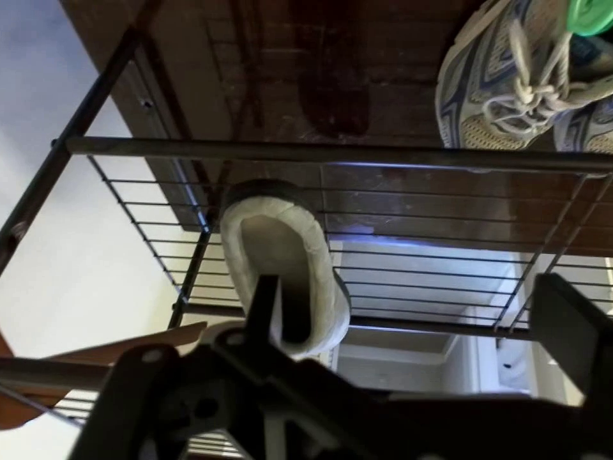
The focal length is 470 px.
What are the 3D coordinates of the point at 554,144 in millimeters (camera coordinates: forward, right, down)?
(477, 256, -88)

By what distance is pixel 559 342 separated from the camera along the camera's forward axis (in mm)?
139

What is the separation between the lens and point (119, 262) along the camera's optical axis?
104.3cm

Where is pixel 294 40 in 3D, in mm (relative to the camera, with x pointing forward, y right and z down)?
(433, -11, -175)

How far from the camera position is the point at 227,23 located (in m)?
0.429

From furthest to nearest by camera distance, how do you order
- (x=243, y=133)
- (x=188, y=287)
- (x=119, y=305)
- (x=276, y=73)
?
(x=119, y=305) > (x=188, y=287) > (x=243, y=133) > (x=276, y=73)

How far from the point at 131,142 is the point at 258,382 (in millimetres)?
309

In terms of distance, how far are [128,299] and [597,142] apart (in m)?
0.988

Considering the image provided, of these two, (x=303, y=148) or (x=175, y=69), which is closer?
(x=303, y=148)

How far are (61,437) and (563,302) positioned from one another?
0.998m

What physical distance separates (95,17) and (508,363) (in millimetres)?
2457

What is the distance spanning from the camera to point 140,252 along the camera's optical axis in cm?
113.0

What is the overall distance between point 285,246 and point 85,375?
6.95 inches

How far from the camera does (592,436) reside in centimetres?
7.3

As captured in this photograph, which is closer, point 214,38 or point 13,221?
point 13,221

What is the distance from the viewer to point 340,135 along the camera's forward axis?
0.521 meters

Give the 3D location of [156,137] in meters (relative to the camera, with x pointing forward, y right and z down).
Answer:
(0.518, -0.164, -0.102)

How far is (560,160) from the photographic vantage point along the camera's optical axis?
313mm

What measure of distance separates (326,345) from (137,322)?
33.00 inches

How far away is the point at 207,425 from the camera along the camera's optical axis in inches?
4.52

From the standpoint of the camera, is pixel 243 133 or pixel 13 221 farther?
pixel 243 133

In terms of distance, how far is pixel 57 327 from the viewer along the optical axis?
33.68 inches

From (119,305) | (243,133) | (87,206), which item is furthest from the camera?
(119,305)
